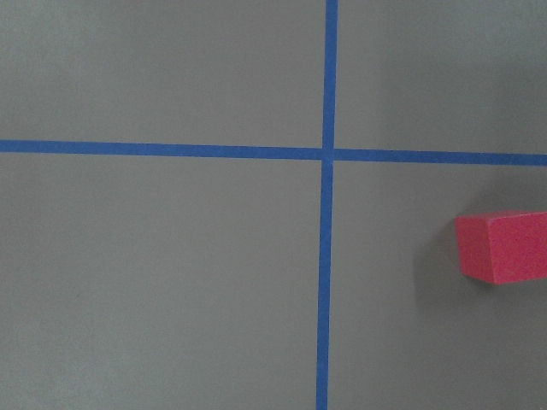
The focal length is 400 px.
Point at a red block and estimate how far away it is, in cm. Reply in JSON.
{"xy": [502, 245], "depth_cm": 29.6}
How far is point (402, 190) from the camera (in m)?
0.34
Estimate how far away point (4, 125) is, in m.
0.33
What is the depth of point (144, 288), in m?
0.34
